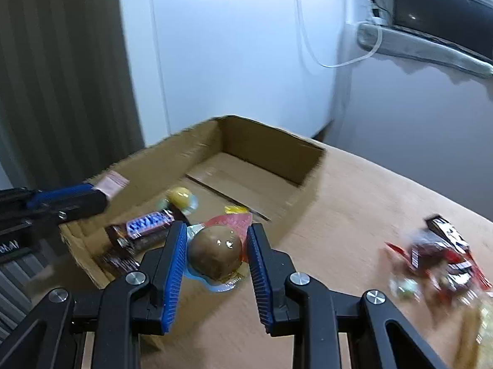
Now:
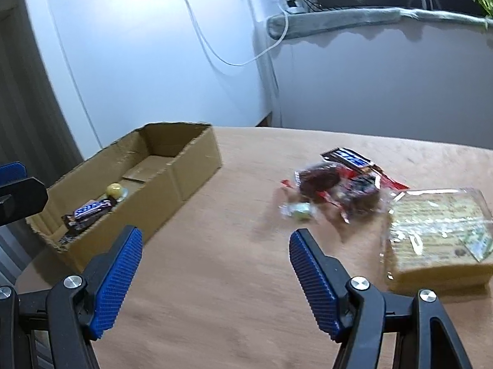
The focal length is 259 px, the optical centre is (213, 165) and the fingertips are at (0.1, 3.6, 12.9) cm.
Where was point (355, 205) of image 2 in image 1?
[454, 294]
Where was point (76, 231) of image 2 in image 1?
[127, 254]
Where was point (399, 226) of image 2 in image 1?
[486, 330]
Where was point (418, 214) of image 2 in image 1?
out of view
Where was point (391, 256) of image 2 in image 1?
[474, 357]
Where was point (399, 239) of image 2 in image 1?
[483, 341]
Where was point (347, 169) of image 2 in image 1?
[453, 252]
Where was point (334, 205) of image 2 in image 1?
[435, 288]
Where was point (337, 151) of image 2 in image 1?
[437, 220]
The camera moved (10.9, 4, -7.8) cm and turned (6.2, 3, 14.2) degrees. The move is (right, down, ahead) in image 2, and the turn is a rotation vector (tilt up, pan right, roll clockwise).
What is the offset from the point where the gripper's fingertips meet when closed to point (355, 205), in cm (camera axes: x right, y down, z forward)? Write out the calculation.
Same point in image 1: (454, 294)
Lens distortion: too large to triangulate
Depth by eye ≈ 21.4 cm
Right of the camera ≈ 13.3 cm
Down from the camera ≈ 3.7 cm
Offset = (right, down, depth) - fingertips = (13.3, 3.7, 21.4) - (0.1, 3.6, 12.9) = (13.2, 0.1, 8.5) cm
If I closed now, would that point be between the fingertips? no
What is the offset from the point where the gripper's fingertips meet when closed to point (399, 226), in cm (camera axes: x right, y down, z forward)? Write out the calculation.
Same point in image 1: (486, 330)
Lens distortion: too large to triangulate
Depth by eye ≈ 15.2 cm
Right of the camera ≈ 13.9 cm
Down from the camera ≈ 4.6 cm
Offset = (right, down, depth) - fingertips = (13.9, 4.6, 15.2) - (0.1, 3.6, 12.9) = (13.8, 1.0, 2.3) cm
If I closed now, would that point be between the fingertips? no
